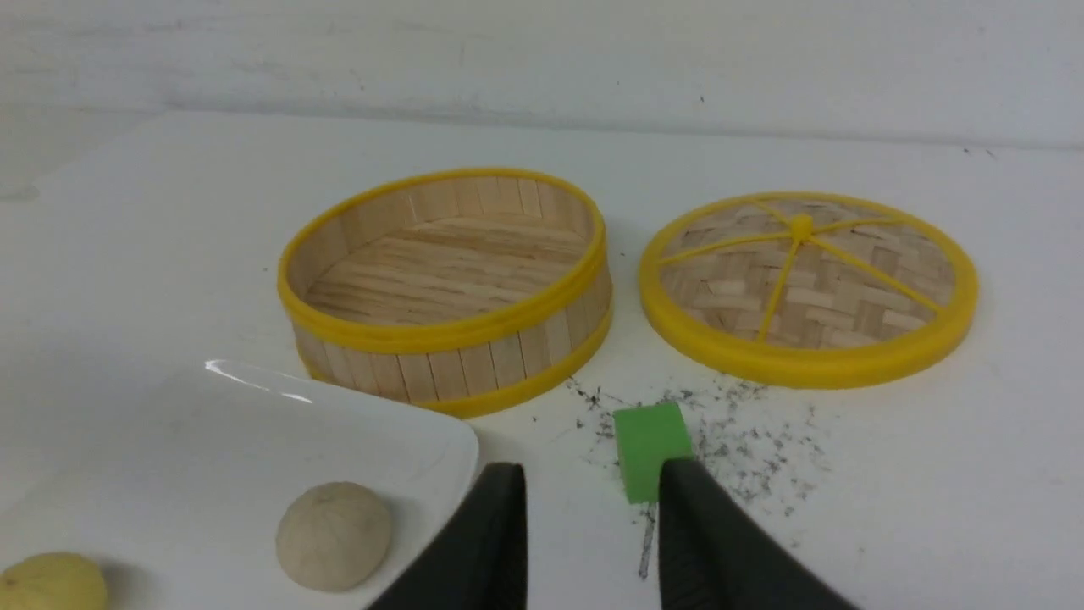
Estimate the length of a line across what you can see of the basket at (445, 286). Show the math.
Actual size ≈ 19.9 cm
Edge pixels: (290, 318), (608, 272)
Apparent size = √((608 − 290)² + (318 − 272)²) = 321 px
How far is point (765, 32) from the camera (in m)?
0.71
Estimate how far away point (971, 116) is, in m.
0.68
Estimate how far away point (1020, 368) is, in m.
0.45
